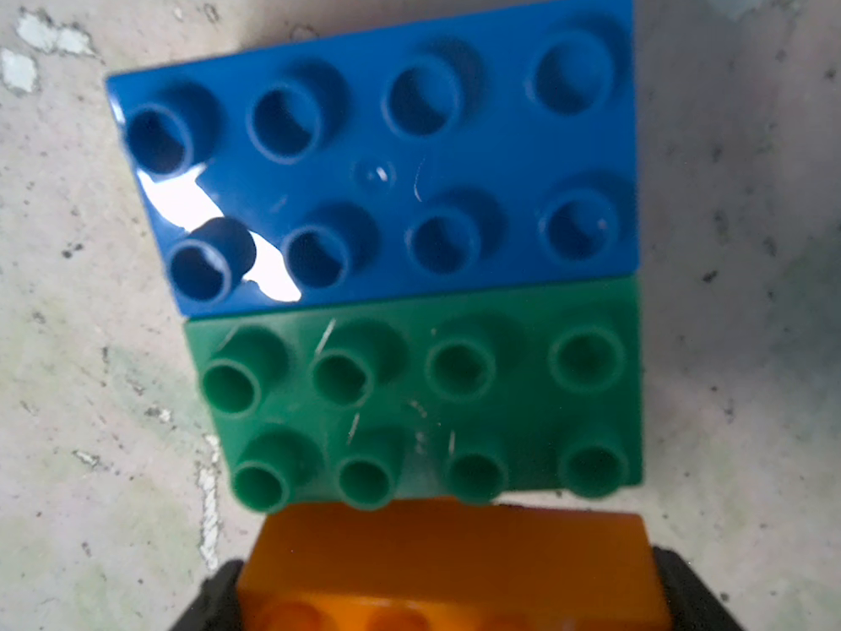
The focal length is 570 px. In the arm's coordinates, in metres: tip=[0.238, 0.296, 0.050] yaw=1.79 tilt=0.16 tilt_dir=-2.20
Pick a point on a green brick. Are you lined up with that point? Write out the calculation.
Green brick: at (425, 396)
Where the gripper would land: (439, 578)
Offset right in the image ≈ -0.003 m
Offset up in the image ≈ 0.034 m
Image right, in the arm's axes = (cos(yaw), sin(yaw)) = (cos(1.79), sin(1.79)) = (-0.217, 0.976)
Image up, in the arm's axes = (-sin(yaw), cos(yaw)) = (-0.976, -0.217)
Move = offset right × image right + offset up × image up = -0.003 × (-0.217, 0.976) + 0.034 × (-0.976, -0.217) = (-0.033, -0.010) m
New position = tip + move = (0.238, 0.296) + (-0.033, -0.010) = (0.205, 0.286) m
Length of the move = √((-0.033)² + (-0.010)²) = 0.034 m
Lined up (within 0.02 m)? 0.034 ≥ 0.02, so no
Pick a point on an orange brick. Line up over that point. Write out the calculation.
Orange brick: at (449, 549)
Where the gripper would land: (439, 578)
Offset right in the image ≈ 0.001 m
Offset up in the image ≈ 0.011 m
Image right, in the arm's axes = (cos(yaw), sin(yaw)) = (cos(1.79), sin(1.79)) = (-0.217, 0.976)
Image up, in the arm's axes = (-sin(yaw), cos(yaw)) = (-0.976, -0.217)
Move = offset right × image right + offset up × image up = 0.001 × (-0.217, 0.976) + 0.011 × (-0.976, -0.217) = (-0.011, -0.001) m
New position = tip + move = (0.238, 0.296) + (-0.011, -0.001) = (0.227, 0.295) m
Length of the move = √((-0.011)² + (-0.001)²) = 0.011 m
Lined up before moving (within 0.02 m)? 0.011 < 0.02, so yes
